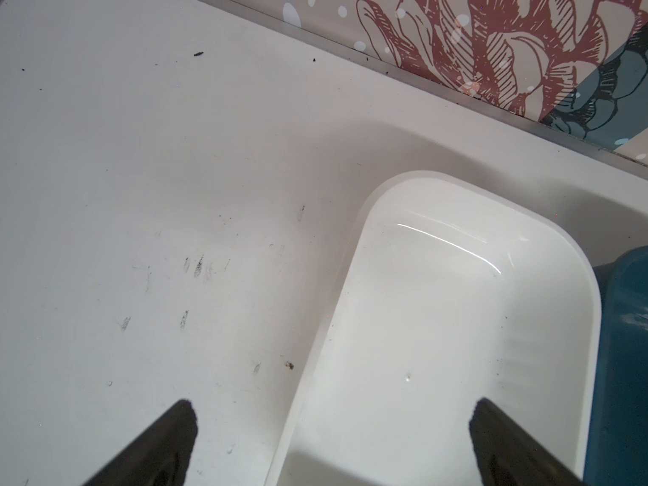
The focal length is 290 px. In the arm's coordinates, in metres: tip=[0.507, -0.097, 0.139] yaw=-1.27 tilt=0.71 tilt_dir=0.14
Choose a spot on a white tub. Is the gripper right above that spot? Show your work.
White tub: at (433, 309)
Spot straight below the gripper: (306, 361)
Offset right in the image ≈ 0.101 m
Offset up in the image ≈ 0.036 m
Image right, in the arm's axes = (cos(yaw), sin(yaw)) = (cos(-1.27), sin(-1.27)) = (0.296, -0.955)
Image up, in the arm's axes = (-sin(yaw), cos(yaw)) = (0.955, 0.296)
Move = offset right × image right + offset up × image up = 0.101 × (0.296, -0.955) + 0.036 × (0.955, 0.296) = (0.064, -0.086) m
Target = tip + move = (0.507, -0.097) + (0.064, -0.086) = (0.571, -0.183) m
Length of the move = √(0.064² + (-0.086)²) = 0.107 m
Lined up (within 0.02 m)? 0.107 ≥ 0.02, so no
